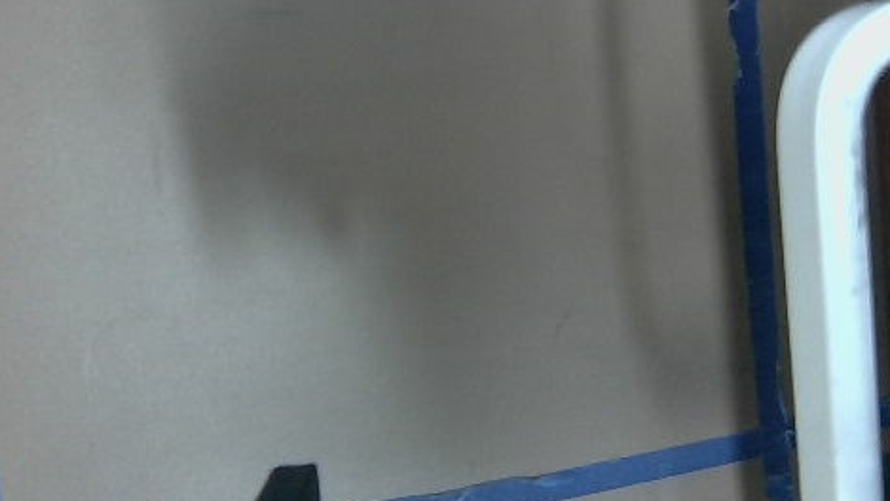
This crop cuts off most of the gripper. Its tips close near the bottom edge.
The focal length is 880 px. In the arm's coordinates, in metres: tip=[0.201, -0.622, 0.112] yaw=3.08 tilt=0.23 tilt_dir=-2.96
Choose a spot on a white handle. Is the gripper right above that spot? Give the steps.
White handle: pixel (837, 65)
Where the gripper would land: (475, 330)
Offset right in the picture: about 0.039 m
Offset up in the picture: about 0.074 m
Picture right, in the arm's axes = (cos(yaw), sin(yaw)) = (cos(3.08), sin(3.08)) = (-0.998, 0.062)
Picture up, in the arm's axes = (-sin(yaw), cos(yaw)) = (-0.062, -0.998)
Move = offset right * picture right + offset up * picture up = 0.039 * (-0.998, 0.062) + 0.074 * (-0.062, -0.998) = (-0.044, -0.071) m
New position = tip + move = (0.201, -0.622) + (-0.044, -0.071) = (0.157, -0.693) m
Length of the move = sqrt((-0.044)^2 + (-0.071)^2) = 0.084 m
Lined up (within 0.02 m)? 0.084 >= 0.02, so no
